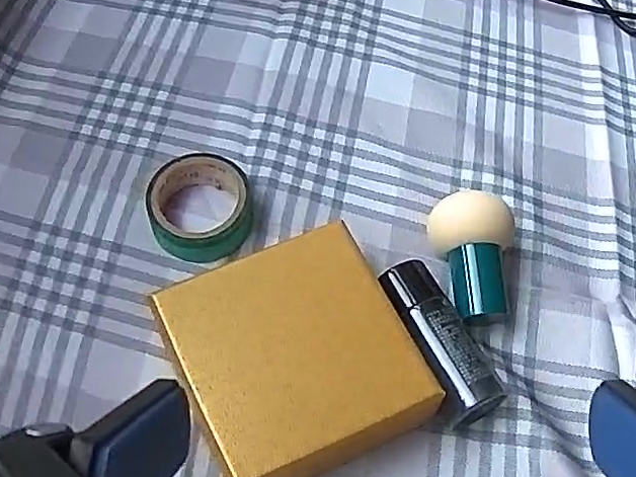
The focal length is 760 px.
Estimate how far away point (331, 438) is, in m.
0.260
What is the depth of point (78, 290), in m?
0.312
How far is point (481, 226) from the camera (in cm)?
32.3
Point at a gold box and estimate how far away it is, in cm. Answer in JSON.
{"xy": [301, 369], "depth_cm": 27.2}
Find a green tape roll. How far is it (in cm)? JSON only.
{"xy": [200, 167], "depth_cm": 34.2}
